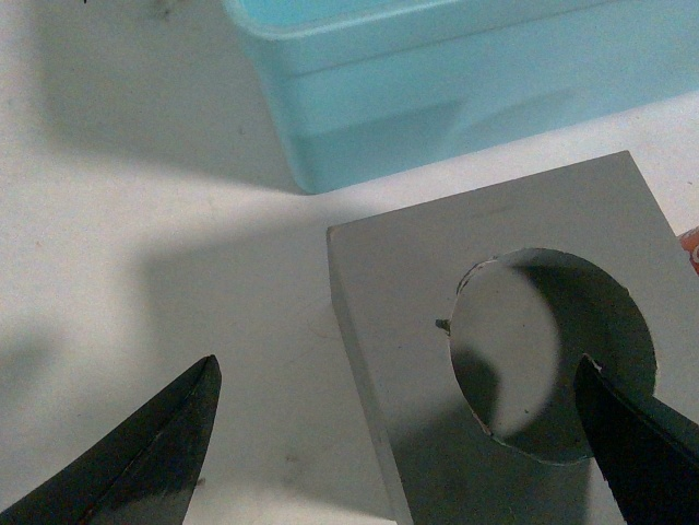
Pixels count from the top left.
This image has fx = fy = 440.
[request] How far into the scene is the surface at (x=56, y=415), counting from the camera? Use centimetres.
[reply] 17.1 cm
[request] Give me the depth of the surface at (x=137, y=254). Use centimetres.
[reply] 19.2 cm
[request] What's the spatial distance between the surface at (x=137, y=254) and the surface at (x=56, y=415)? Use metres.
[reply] 0.071 m
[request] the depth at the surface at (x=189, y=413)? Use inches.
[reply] 3.3 in
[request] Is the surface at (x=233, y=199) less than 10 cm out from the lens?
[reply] no
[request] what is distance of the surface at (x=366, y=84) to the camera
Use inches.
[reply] 5.1 in
